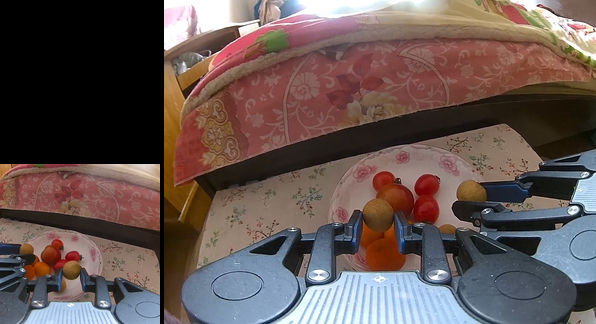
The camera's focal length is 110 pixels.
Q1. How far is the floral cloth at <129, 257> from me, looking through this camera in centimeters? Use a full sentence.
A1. The floral cloth at <129, 257> sits 26.1 cm from the camera.

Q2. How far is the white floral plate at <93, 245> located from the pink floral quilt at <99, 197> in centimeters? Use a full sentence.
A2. The pink floral quilt at <99, 197> lies at a distance from the white floral plate at <93, 245> of about 11.9 cm.

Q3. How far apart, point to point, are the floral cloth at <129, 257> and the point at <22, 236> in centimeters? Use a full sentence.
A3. The straight-line distance between the floral cloth at <129, 257> and the point at <22, 236> is 30.9 cm.

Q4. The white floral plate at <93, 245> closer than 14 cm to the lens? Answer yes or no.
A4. No.

